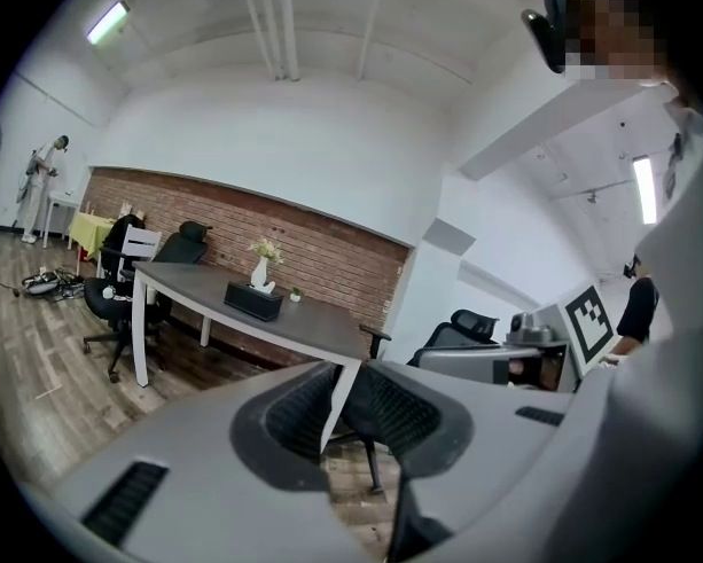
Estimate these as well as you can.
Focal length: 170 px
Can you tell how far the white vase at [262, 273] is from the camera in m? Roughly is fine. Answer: 1.1 meters
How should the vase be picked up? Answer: Grip it gently around its body and keep it upright, taking care not to crush what it holds.
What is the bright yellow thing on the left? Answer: It looks like a yellow cloth draped over a table.
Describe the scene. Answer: This is a wide, fisheye view of a room with white walls, a strip of brick and a wood-look floor. A long table stands in the middle with a few decorations on it, and there are several office chairs around the room. People can be seen at the left and right sides.
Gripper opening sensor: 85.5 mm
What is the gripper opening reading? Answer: 85.5 mm
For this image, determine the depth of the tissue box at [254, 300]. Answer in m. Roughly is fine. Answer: 0.6 meters
